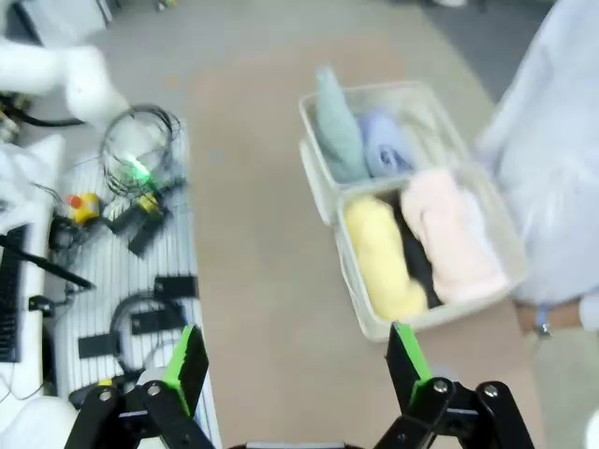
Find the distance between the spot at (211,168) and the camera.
74.9cm
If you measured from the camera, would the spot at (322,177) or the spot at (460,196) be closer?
The spot at (460,196)
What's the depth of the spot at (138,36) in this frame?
261.6cm
